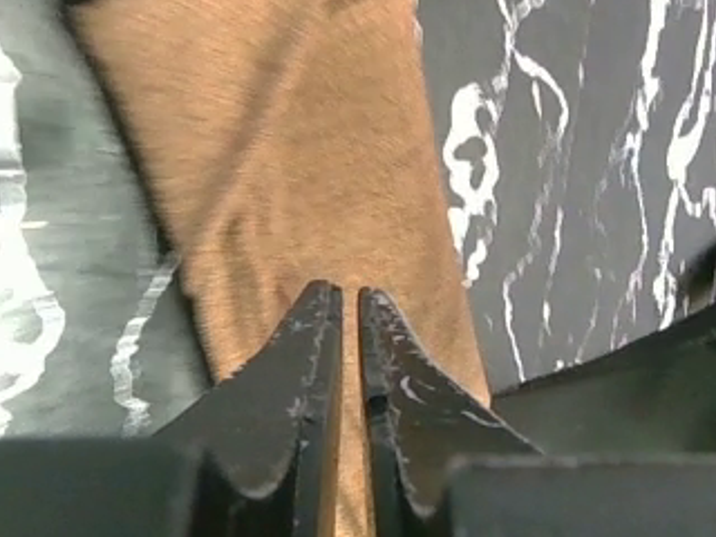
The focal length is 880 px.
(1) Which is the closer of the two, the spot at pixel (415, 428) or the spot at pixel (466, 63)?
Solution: the spot at pixel (415, 428)
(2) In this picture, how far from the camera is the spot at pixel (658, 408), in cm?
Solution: around 24.0 cm
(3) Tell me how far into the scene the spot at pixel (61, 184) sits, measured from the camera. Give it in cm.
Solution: around 21.5 cm
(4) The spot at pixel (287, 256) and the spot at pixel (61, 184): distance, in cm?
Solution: around 6.1 cm
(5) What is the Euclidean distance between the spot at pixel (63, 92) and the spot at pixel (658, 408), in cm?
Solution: around 17.6 cm
